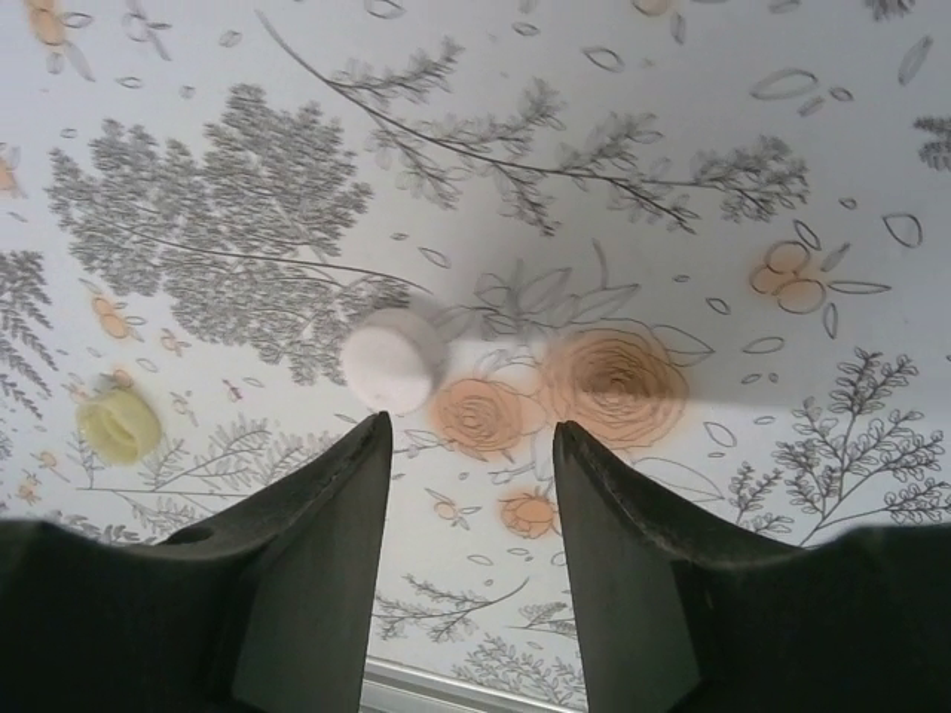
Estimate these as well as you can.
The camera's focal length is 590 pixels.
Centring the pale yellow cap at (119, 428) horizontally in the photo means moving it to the right.
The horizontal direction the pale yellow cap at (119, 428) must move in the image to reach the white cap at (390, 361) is right.
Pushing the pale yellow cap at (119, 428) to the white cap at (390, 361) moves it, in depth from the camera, closer
